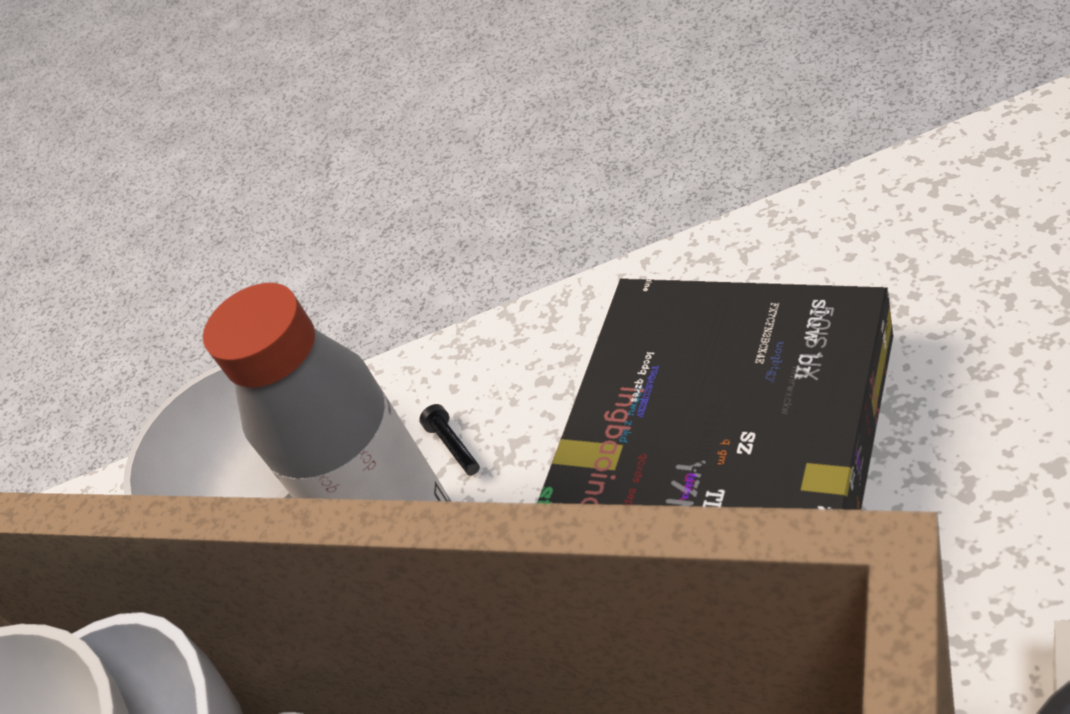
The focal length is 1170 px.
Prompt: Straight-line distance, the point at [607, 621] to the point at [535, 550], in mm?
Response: Roughly 33 mm

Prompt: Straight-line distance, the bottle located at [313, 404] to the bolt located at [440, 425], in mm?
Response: Roughly 108 mm

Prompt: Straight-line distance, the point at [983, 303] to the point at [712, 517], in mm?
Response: Roughly 214 mm

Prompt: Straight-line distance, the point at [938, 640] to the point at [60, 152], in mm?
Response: Roughly 2349 mm

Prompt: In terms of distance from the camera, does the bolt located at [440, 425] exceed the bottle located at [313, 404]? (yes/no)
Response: Yes

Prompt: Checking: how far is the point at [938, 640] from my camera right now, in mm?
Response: Roughly 232 mm

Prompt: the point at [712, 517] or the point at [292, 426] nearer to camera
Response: The point at [712, 517]

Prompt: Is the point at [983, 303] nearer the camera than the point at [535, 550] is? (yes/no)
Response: No

